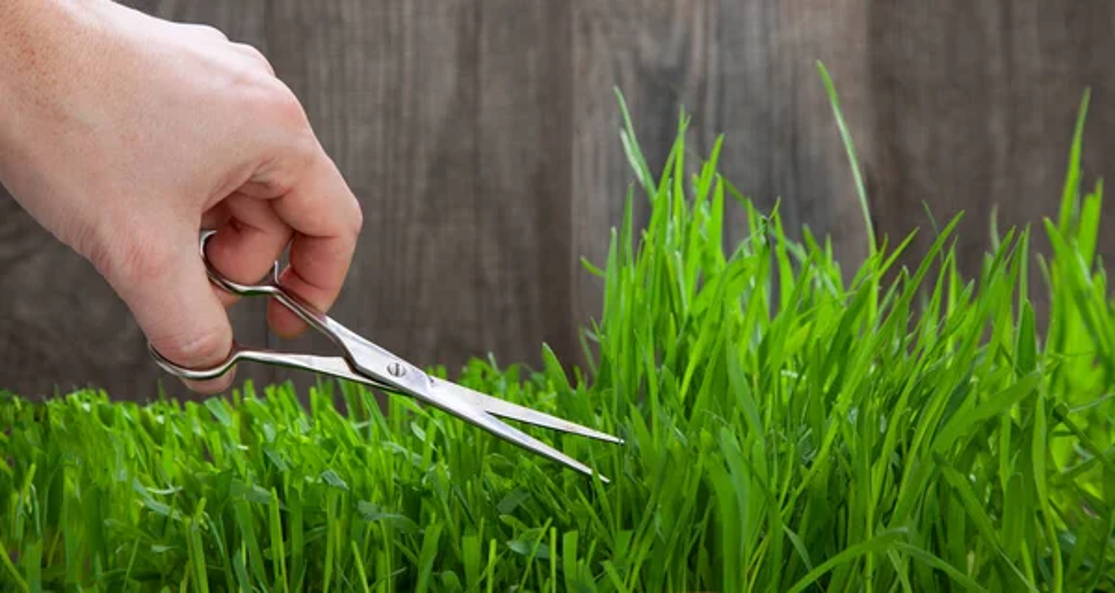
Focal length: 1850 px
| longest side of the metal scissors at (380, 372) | 16 cm |
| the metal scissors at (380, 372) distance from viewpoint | 62 cm |
